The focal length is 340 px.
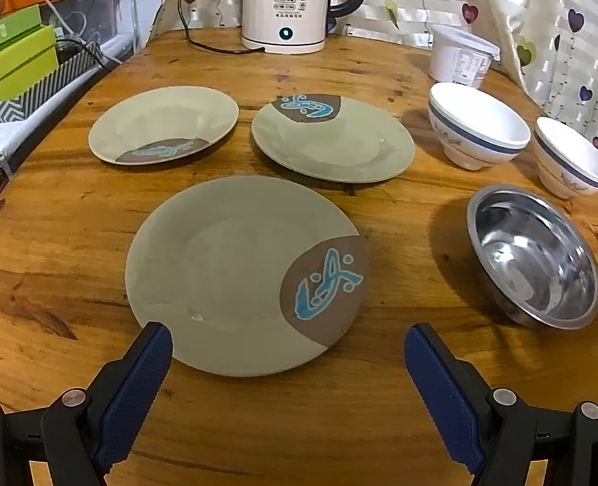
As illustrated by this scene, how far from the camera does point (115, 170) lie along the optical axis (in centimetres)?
27.2

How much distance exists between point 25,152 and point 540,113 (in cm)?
85.8

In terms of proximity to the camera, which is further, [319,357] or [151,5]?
[151,5]

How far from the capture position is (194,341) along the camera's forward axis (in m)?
0.172

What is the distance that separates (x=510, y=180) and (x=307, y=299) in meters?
0.273

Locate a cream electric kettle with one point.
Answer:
(289, 6)

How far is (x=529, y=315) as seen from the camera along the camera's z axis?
0.164 meters

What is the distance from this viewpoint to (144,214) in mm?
240

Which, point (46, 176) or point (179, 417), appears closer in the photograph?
point (179, 417)

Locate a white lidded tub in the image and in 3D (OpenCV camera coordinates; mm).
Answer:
[461, 53], at (247, -280, 410)

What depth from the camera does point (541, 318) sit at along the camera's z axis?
0.527 feet

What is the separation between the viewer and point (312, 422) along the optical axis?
0.159m

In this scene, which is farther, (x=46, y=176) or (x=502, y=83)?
(x=502, y=83)

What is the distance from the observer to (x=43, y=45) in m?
0.351

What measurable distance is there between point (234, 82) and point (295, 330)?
345mm

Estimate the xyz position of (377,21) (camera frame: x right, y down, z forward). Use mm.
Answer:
(168, -455, 582)

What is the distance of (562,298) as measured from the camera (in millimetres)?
206

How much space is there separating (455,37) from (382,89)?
0.501 ft

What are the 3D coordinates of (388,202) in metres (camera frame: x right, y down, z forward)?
(0.073, -0.033, 0.270)
